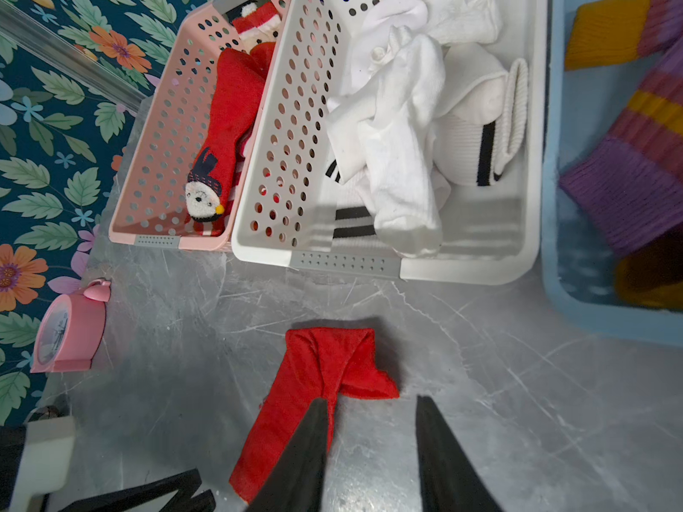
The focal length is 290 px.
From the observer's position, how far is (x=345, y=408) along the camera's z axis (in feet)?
0.794

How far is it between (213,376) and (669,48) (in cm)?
44.8

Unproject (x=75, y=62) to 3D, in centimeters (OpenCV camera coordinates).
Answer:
(-49.8, -33.9, 57.2)

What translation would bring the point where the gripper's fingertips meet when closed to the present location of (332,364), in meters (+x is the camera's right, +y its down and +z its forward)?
(-0.014, 0.034, 0.142)

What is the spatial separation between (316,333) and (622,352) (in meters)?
0.214

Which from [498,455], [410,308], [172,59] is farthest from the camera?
[172,59]

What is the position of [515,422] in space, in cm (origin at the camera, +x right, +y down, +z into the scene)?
(11.3, 10.0, 17.9)

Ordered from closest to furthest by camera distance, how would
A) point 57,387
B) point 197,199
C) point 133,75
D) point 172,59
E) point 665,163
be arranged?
point 665,163, point 197,199, point 172,59, point 57,387, point 133,75

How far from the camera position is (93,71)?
58.9 cm

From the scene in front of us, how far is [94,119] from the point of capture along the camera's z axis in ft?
2.021

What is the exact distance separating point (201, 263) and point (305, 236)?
0.590 feet

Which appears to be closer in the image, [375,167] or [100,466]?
[375,167]

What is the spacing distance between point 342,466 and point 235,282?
213 millimetres

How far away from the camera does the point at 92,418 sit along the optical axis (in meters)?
0.434

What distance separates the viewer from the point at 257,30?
36.7cm

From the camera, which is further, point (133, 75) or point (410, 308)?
point (133, 75)

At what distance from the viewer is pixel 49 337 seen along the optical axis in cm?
47.7

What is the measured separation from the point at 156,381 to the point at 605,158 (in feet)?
1.621

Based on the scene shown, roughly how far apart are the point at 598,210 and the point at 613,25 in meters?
0.119

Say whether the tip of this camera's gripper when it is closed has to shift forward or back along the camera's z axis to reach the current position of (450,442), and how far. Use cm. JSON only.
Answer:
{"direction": "back", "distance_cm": 2.7}

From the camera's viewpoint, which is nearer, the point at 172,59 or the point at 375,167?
the point at 375,167

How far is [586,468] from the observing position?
0.515 feet

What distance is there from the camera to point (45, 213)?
0.570 metres

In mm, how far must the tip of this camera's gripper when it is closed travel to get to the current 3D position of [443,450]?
33

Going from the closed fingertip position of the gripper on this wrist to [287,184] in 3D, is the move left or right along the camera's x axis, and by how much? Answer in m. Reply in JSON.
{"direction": "left", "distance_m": 0.057}

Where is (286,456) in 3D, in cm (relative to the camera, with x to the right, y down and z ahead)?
(-1.3, 4.5, 7.1)

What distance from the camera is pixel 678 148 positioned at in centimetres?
12.8
